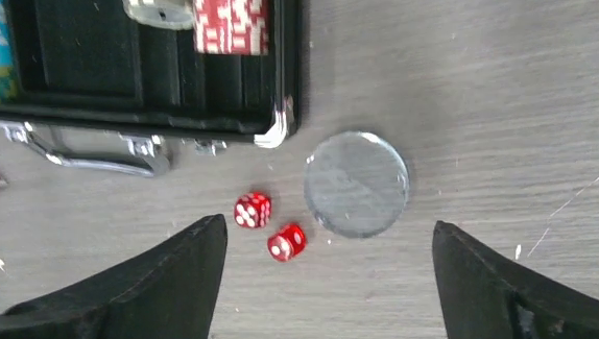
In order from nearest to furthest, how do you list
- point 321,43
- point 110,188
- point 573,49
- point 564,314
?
1. point 564,314
2. point 573,49
3. point 321,43
4. point 110,188

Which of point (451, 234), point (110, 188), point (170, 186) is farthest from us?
point (110, 188)

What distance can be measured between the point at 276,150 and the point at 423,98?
96 mm

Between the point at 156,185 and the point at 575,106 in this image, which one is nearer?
the point at 575,106

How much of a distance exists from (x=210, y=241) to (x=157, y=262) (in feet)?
0.100

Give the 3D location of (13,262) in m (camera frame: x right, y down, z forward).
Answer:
(-0.248, 0.081, 0.408)

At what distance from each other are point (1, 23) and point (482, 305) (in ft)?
1.106

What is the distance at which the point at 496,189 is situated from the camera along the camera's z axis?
0.238 meters

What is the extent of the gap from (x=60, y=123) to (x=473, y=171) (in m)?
0.252

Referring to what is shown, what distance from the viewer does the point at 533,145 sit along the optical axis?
0.742ft

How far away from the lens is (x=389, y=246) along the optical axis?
27.0 cm

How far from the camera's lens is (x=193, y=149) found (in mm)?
308

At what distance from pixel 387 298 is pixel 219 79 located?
6.60 inches

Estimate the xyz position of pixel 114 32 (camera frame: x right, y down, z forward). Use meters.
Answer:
(-0.118, -0.088, 0.301)

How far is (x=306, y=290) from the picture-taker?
0.984 ft

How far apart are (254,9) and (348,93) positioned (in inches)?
2.71

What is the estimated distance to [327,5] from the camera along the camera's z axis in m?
0.252

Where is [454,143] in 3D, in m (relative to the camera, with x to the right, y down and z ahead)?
(0.085, -0.014, 0.242)

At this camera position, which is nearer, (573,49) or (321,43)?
(573,49)

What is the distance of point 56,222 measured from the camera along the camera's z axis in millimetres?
375

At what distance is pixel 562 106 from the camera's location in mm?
217

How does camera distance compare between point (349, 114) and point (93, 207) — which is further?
point (93, 207)

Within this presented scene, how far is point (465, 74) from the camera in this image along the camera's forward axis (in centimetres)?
23.2
